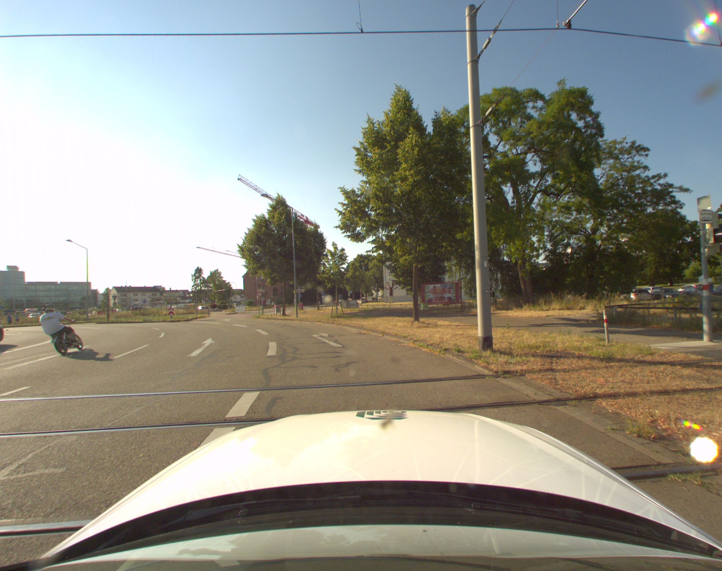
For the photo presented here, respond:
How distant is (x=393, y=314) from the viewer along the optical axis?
85.0 ft

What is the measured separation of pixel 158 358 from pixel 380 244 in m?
11.3

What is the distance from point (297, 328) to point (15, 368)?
35.5 feet

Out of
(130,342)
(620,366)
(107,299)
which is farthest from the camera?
(107,299)

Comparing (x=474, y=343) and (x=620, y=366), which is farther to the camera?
(x=474, y=343)

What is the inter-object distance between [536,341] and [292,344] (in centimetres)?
787

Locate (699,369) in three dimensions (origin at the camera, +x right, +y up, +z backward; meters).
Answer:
(6.49, -1.59, -5.52)

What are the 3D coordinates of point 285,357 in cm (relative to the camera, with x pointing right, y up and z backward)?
(-198, -191, -826)

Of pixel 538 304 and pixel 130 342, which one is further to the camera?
pixel 538 304

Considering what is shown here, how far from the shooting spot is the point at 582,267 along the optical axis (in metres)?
22.1

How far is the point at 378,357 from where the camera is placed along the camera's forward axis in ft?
25.6

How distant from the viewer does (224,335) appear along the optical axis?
1519 cm

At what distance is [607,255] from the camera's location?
74.7 ft

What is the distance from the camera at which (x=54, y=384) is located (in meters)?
6.44

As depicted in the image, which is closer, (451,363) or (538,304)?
(451,363)

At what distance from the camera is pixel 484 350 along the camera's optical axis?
7077 mm

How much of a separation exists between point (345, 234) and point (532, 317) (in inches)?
435

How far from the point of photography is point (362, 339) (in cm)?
1179

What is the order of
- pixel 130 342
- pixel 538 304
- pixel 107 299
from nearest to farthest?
pixel 130 342 < pixel 538 304 < pixel 107 299

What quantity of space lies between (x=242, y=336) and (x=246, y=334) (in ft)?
3.40

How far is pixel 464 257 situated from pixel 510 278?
616 cm

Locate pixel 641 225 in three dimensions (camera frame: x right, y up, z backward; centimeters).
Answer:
(2141, 453, -2250)

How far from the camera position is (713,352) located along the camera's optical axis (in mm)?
6624
